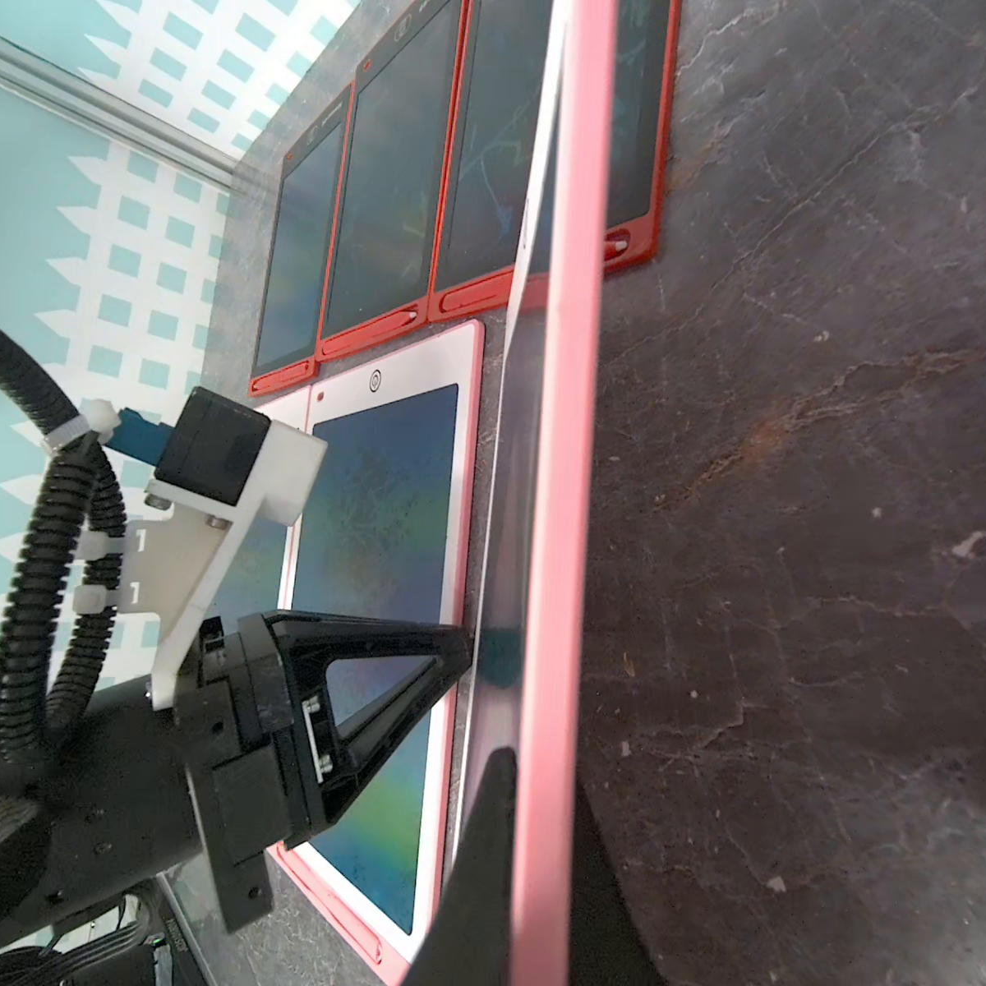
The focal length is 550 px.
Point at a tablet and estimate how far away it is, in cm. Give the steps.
Position in the image: (312, 166)
Opposite edges: (281, 389), (319, 117)
Size in the image = √((319 - 281)² + (389 - 117)²) = 275 px
Actual size ≈ 22.6 cm
Distance = focal length × actual size / size in the image = 550 × 22.6 / 275 = 45.2 cm
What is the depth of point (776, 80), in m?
0.179
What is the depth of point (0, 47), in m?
0.588
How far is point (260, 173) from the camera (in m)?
0.607
